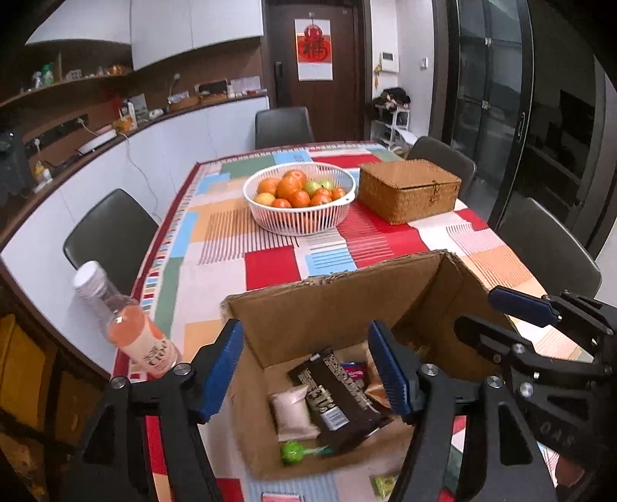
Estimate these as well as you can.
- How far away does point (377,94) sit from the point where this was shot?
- ~1775 millimeters.
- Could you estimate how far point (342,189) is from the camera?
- ~555 millimeters.
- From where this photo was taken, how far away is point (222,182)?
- ~750 millimeters.
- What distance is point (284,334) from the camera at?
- ~237 millimeters.
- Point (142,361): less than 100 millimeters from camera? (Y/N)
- N.
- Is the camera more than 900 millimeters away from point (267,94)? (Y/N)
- Y.
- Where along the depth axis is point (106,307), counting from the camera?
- ~183 millimeters.
